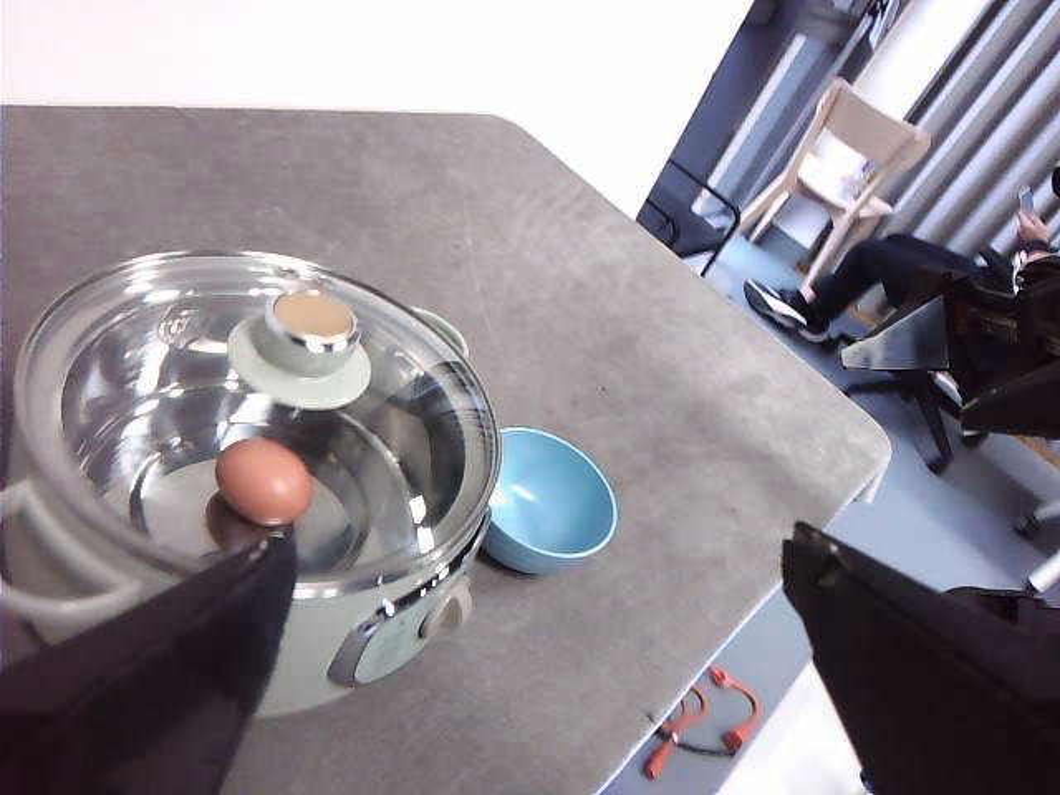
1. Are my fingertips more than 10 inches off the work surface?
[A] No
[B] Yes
[B]
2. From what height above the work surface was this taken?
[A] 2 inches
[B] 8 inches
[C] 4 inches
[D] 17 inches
[D]
